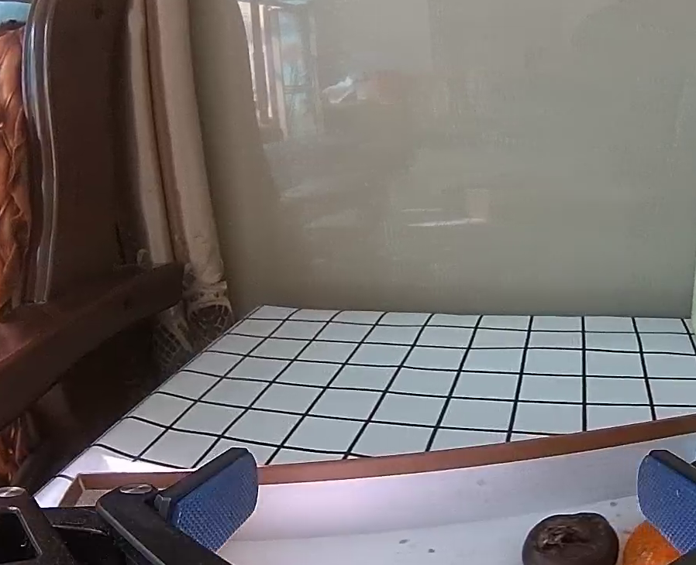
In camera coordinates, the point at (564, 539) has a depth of 0.213 meters.
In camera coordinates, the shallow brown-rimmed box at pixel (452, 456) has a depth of 0.259 meters.
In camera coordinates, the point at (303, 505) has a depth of 0.264 meters.
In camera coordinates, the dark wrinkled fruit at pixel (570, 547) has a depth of 0.211 meters.
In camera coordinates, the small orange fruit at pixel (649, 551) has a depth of 0.191 meters.
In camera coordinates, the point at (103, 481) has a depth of 0.268 meters.
